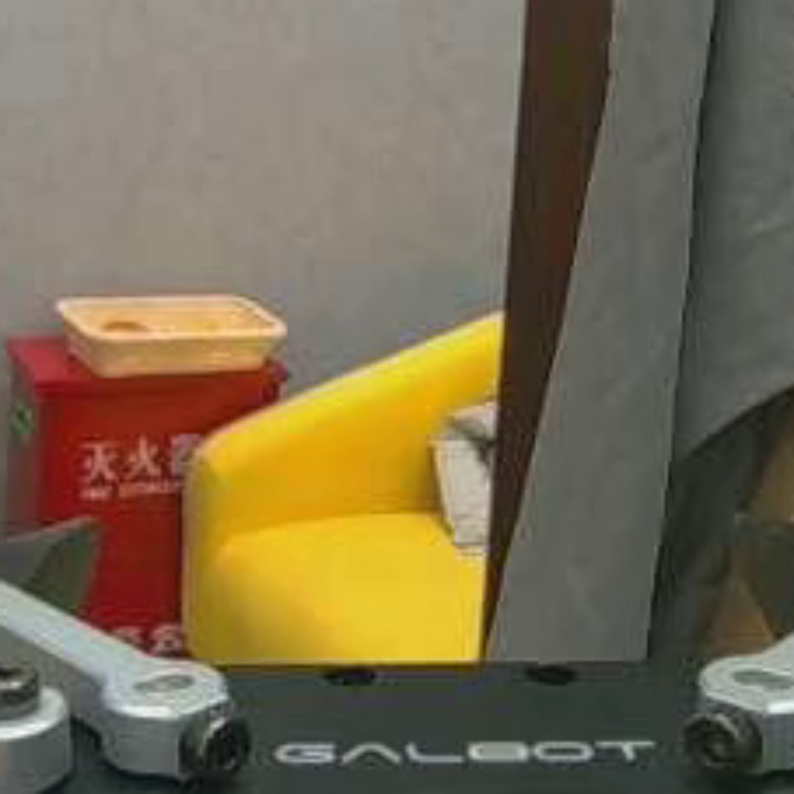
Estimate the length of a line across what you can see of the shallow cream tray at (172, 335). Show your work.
Real size ≈ 24.0 cm
Edge pixels: (64, 335), (285, 335)
Apparent size = 285 - 64 = 221 px
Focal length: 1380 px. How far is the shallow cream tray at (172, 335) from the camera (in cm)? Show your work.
Distance from the camera = focal length · real size / apparent size = 1380 · 24.0 / 221 = 149.9 cm
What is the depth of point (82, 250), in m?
1.532
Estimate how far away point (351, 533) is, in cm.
148.7
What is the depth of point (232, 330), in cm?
151.9
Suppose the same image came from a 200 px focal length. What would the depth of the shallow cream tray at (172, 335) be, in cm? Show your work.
Distance from the camera = focal length · real size / apparent size = 200 · 24.0 / 221 = 21.7 cm
